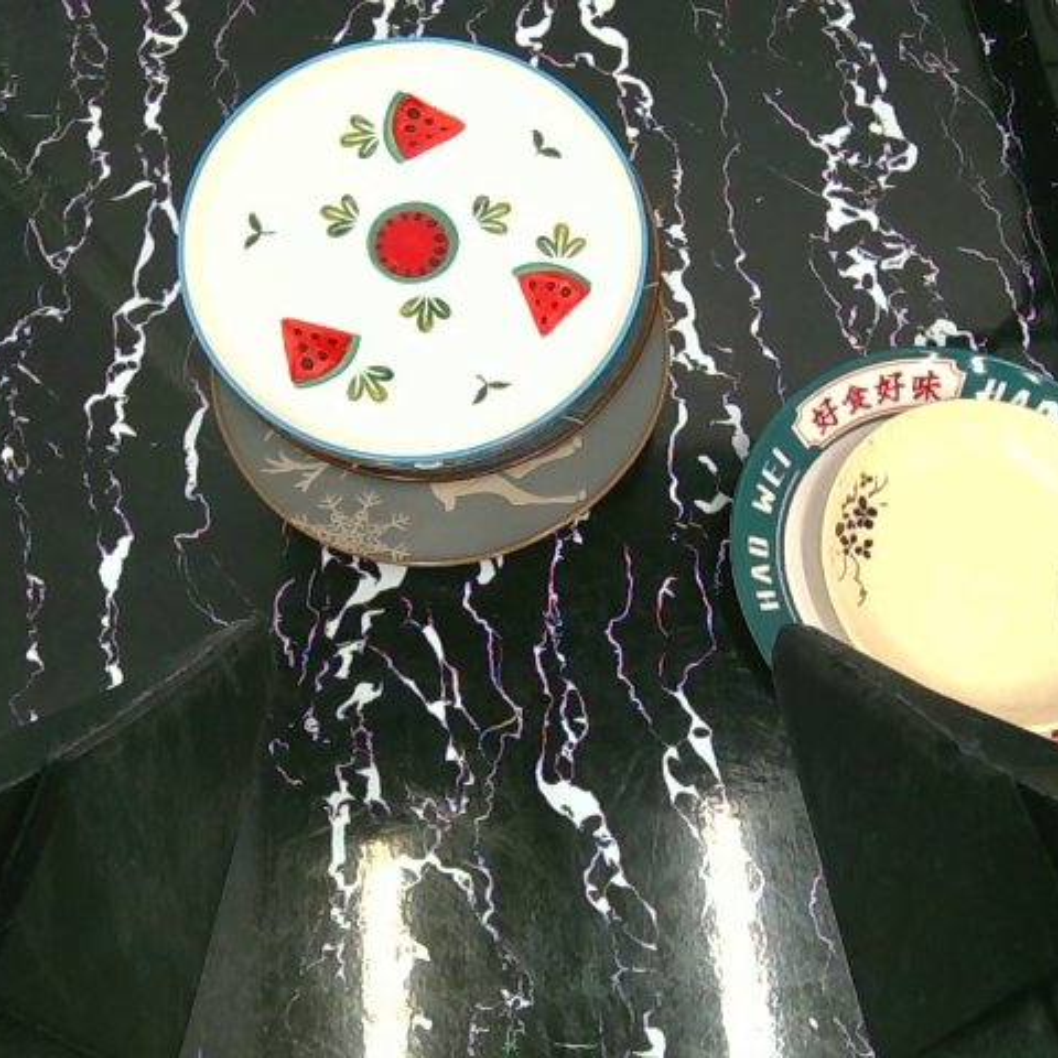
### Relative to the teal plate @ column 805, row 446, is the camera's pointing error a leftward one?
yes

### Which side border of the image, right or left, has more space between it and the teal plate @ column 805, row 446?
left

